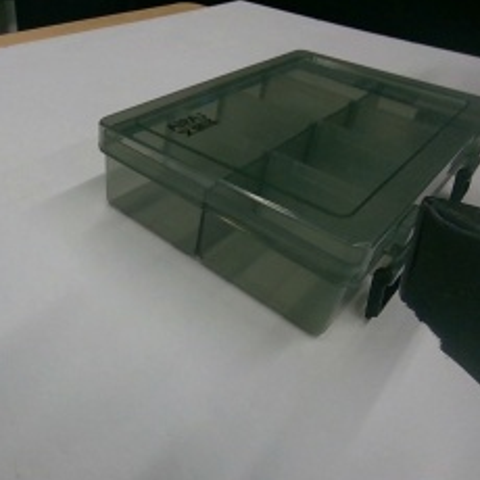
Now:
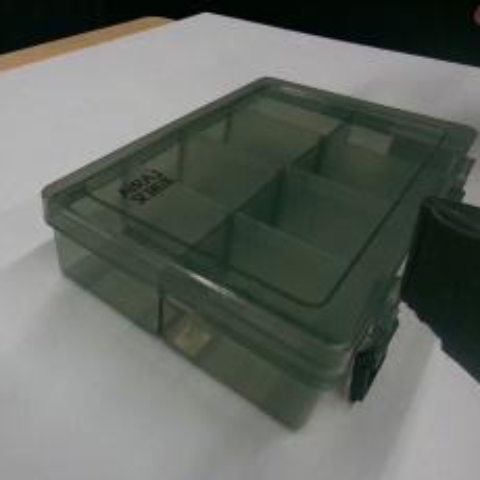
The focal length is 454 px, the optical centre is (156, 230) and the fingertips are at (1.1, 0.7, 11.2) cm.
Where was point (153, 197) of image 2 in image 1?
[198, 132]
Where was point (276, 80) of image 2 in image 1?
[309, 52]
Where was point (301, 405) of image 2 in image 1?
[325, 308]
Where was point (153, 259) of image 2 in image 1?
[200, 177]
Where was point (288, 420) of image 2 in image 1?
[310, 327]
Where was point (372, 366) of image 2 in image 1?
[388, 282]
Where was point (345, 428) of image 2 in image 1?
[360, 339]
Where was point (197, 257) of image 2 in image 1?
[239, 179]
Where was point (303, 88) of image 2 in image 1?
[334, 60]
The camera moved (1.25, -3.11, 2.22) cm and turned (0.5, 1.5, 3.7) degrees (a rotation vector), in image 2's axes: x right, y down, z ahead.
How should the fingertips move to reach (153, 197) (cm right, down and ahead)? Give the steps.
In image 1: (198, 132)
Lens distortion: small
Without the rotation = (198, 132) rotated by (-0.5, -1.5, -3.7) degrees = (180, 134)
Parallax in y = 134 − 197 = -63 px
Pixels from centre = 134 − 230 = -96 px
Depth = (focal length × move down − pixels from centre × move ahead) / parallax = (454 × (-3.11) − (-96) × 2.22) / (-63) = (-1411.94 − (-213.12)) / (-63) = -1198.82 / (-63) = 19.0 cm
Right of the camera = (x − centre x) × depth / focal length = (153 − 156) × 19.0 / 454 = -0.1 cm
Down from the camera = (y − centre y) × depth / focal length = (197 − 230) × 19.0 / 454 = -1.4 cm
From the fingertips = (right, down, depth) − fingertips = (-0.1, -1.4, 19.0) − (1.1, 0.7, 11.2) = (-1.2, -2.1, 7.8) cm
Between the fingers? no
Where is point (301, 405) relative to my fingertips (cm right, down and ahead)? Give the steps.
In image 1: (325, 308)
Lens distortion: small
Without the rotation = (325, 308) rotated by (-0.5, -1.5, -3.7) degrees = (317, 301)
Parallax in y = 301 − 405 = -104 px
Pixels from centre = 301 − 230 = 71 px
Depth = (focal length × move down − pixels from centre × move ahead) / parallax = (454 × (-3.11) − 71 × 2.22) / (-104) = (-1411.94 − 157.62) / (-104) = -1569.56 / (-104) = 15.1 cm
Right of the camera = (x − centre x) × depth / focal length = (301 − 156) × 15.1 / 454 = 4.8 cm
Down from the camera = (y − centre y) × depth / focal length = (405 − 230) × 15.1 / 454 = 5.8 cm
From the fingertips = (right, down, depth) − fingertips = (4.8, 5.8, 15.1) − (1.1, 0.7, 11.2) = (3.7, 5.1, 3.9) cm
Between the fingers? no
